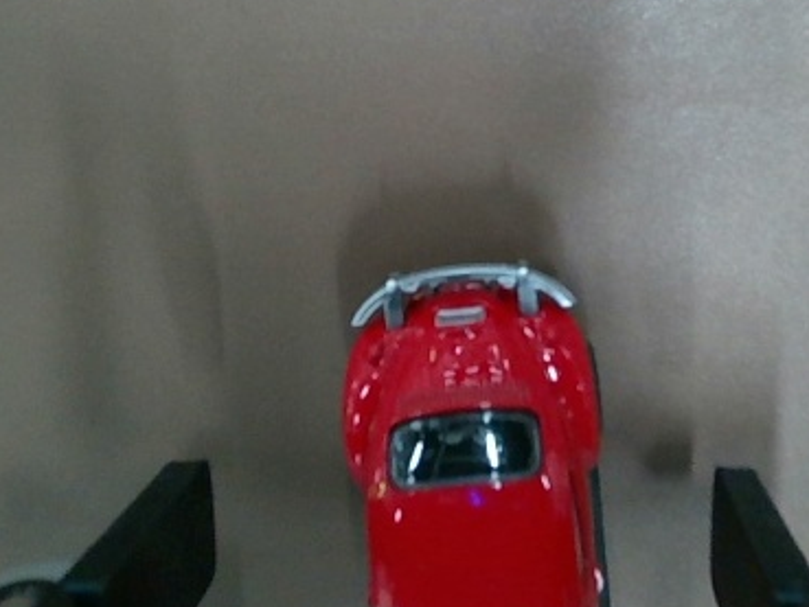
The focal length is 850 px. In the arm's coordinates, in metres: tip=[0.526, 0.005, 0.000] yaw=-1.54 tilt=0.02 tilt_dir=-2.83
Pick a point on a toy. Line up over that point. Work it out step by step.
Toy: pixel (479, 509)
Spot straight below the gripper: (471, 489)
Gap right in the picture ≈ 0.003 m
Gap up in the picture ≈ 0.015 m, ignoring height (the point only appears below the landing spot because of the viewpoint)
Picture right, in the arm's axes = (cos(yaw), sin(yaw)) = (cos(-1.54), sin(-1.54)) = (0.031, -1.000)
Picture up, in the arm's axes = (-sin(yaw), cos(yaw)) = (1.000, 0.031)
Move = gap right × picture right + gap up × picture up = 0.003 × (0.031, -1.000) + 0.015 × (1.000, 0.031) = (0.015, -0.003) m
Target = tip + move = (0.526, 0.005) + (0.015, -0.003) = (0.541, 0.002) m
Length of the move = √(0.015² + (-0.003)²) = 0.015 m
Lined up already (within 0.02 m)? 0.015 < 0.02, so yes
